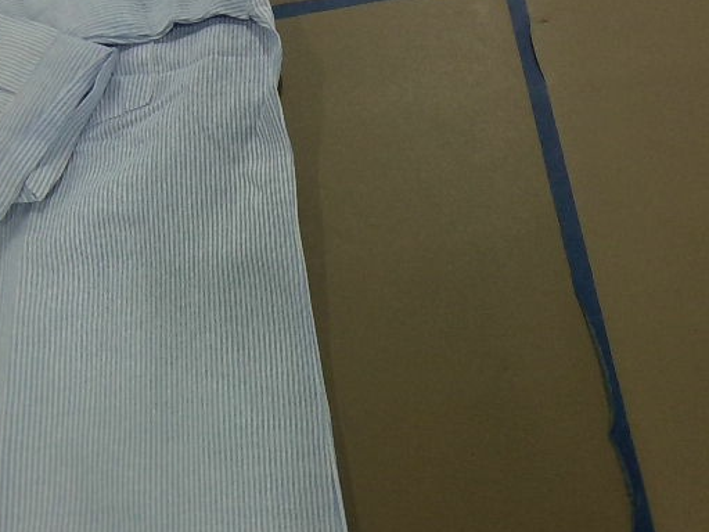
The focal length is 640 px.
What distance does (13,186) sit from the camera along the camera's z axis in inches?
13.07

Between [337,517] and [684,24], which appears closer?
[337,517]

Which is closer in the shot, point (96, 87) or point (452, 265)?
point (452, 265)

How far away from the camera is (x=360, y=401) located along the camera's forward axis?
0.967 ft

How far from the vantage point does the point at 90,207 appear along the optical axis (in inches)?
13.11

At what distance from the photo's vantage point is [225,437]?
0.29 m

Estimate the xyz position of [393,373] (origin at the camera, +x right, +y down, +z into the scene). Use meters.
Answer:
(0.018, 0.050, 0.297)

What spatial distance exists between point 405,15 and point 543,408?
224 millimetres

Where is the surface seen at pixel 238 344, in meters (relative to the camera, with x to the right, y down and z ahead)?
(-0.056, 0.038, 0.306)

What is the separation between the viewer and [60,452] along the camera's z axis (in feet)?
0.97

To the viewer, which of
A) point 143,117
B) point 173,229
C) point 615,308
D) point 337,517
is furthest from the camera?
point 143,117

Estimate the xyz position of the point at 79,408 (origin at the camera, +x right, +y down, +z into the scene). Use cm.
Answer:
(-13.2, 6.8, 30.4)

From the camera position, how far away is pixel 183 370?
0.999 feet

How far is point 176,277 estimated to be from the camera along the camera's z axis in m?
0.32

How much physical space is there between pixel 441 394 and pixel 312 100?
0.563ft

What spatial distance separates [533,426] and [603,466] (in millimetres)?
32

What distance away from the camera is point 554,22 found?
0.35 m

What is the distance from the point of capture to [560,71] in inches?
13.39

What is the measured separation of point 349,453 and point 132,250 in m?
0.15

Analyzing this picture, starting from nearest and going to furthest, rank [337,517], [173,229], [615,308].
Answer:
[337,517] < [615,308] < [173,229]

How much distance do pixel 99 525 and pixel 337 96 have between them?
24.4 cm

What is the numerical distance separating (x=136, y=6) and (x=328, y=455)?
0.28 m

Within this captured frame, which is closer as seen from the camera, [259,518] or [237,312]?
[259,518]
